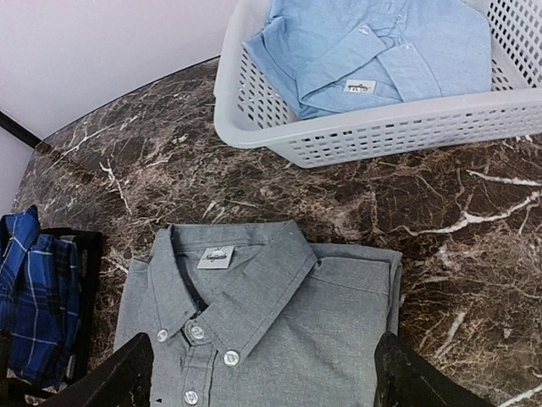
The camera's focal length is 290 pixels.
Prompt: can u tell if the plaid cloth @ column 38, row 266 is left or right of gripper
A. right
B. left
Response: B.

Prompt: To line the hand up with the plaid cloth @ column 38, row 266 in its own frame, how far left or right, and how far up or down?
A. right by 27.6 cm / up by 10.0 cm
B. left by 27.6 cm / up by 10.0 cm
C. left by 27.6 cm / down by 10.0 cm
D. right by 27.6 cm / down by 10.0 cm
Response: C.

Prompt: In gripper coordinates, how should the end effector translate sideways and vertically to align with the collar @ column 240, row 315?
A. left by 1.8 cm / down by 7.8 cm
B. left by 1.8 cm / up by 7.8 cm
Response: A.

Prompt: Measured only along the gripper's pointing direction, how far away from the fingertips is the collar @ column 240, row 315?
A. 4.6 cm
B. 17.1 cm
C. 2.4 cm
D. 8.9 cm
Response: D.

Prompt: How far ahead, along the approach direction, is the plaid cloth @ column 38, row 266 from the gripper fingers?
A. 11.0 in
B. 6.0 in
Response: B.

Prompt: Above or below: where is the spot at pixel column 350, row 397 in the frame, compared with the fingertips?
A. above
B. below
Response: B.

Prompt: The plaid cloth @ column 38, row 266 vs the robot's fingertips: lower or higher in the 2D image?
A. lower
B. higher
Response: B.

